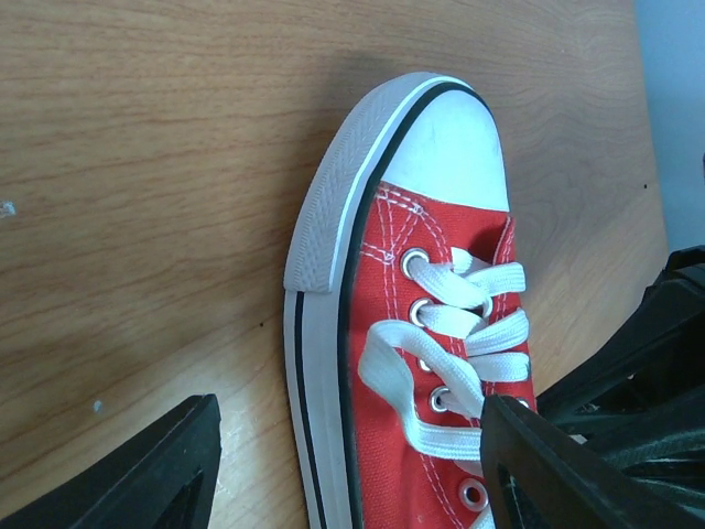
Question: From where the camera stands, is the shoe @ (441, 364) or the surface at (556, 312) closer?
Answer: The shoe @ (441, 364).

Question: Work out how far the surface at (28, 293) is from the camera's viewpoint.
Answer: 95 millimeters.

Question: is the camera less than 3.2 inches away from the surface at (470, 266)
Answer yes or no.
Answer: No.

